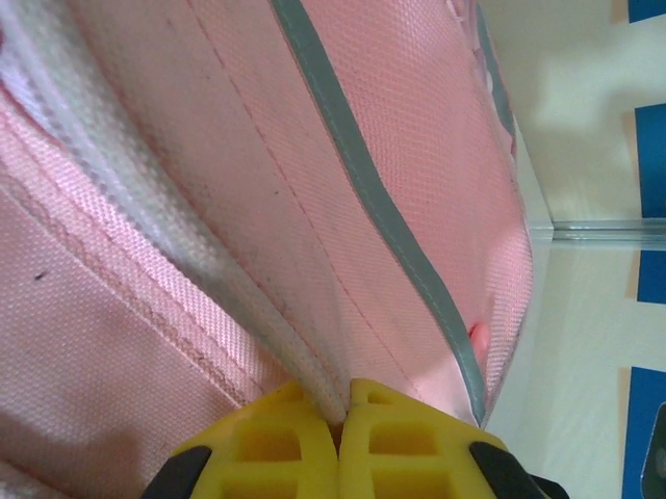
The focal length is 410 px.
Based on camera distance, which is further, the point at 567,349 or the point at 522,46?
the point at 567,349

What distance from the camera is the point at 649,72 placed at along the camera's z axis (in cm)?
47.4

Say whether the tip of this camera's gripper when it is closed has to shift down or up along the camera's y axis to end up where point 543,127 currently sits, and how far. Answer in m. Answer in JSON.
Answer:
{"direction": "up", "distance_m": 0.208}

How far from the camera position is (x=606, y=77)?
19.52 inches

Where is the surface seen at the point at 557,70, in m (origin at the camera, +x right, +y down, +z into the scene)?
(0.280, -0.222, 0.508)

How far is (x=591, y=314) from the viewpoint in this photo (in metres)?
0.69

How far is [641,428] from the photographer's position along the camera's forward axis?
0.58 m

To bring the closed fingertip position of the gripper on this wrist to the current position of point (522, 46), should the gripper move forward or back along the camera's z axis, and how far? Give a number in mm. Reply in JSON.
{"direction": "forward", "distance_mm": 403}

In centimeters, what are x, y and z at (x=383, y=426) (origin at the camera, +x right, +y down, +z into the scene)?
(0.9, 3.1, 7.1)

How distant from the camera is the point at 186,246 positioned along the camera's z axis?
0.06 m

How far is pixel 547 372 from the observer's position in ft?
2.24

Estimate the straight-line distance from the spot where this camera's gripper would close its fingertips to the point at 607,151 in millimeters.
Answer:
655

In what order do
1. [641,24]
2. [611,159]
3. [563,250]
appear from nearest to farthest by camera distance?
[641,24] → [611,159] → [563,250]

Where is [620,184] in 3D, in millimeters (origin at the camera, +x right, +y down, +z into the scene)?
(447, -98, 631)

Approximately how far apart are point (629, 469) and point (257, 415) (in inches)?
28.07

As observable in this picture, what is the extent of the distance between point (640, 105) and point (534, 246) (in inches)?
9.47

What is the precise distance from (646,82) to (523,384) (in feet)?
1.46

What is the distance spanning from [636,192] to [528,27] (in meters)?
0.34

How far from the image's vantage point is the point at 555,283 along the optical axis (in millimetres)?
747

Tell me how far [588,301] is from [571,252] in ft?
0.34

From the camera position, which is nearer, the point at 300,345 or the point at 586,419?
the point at 300,345

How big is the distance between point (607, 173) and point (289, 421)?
0.71 meters

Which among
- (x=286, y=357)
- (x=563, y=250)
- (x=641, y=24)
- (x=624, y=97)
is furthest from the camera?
(x=563, y=250)

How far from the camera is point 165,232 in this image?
5.4cm

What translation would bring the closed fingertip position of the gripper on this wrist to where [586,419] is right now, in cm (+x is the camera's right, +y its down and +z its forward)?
(38.7, 23.1, 53.1)

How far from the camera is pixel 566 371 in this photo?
26.38 inches

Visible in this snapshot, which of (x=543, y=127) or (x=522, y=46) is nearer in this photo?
(x=522, y=46)
